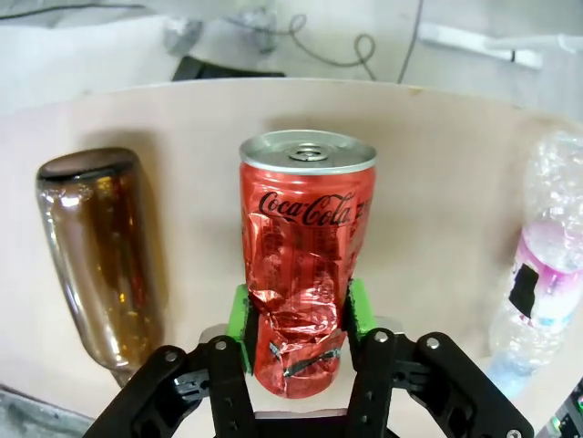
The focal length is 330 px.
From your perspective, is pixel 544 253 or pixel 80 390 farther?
pixel 80 390

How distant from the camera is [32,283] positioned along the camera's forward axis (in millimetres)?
196

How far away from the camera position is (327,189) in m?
0.104

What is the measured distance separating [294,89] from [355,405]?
12.6cm

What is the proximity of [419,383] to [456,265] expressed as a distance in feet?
0.322

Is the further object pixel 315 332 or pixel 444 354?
pixel 315 332

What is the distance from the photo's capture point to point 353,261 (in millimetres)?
127

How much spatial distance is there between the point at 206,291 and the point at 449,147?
0.154 meters

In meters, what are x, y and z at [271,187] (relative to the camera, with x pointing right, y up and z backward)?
(-0.006, 0.012, -0.106)

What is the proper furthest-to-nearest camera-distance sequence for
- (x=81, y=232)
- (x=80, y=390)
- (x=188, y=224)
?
(x=80, y=390) → (x=188, y=224) → (x=81, y=232)

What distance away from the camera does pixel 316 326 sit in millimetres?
133

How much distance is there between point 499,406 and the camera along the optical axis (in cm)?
6.8

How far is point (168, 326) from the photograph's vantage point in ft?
0.666

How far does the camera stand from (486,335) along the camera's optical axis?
201 millimetres

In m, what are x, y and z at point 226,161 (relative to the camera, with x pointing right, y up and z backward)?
(-0.031, 0.031, -0.155)

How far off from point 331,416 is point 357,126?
11.9 cm

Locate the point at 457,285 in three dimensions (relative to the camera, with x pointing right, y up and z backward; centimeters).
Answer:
(10.1, -3.6, -18.2)

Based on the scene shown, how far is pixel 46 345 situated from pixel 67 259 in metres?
0.182

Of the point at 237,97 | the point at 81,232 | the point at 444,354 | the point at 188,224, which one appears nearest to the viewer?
the point at 444,354

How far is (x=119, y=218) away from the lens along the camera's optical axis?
0.130 metres

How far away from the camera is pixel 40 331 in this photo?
22.0cm

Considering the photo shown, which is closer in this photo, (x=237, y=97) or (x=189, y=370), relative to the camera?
(x=189, y=370)

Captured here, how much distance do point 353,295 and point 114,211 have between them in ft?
0.349
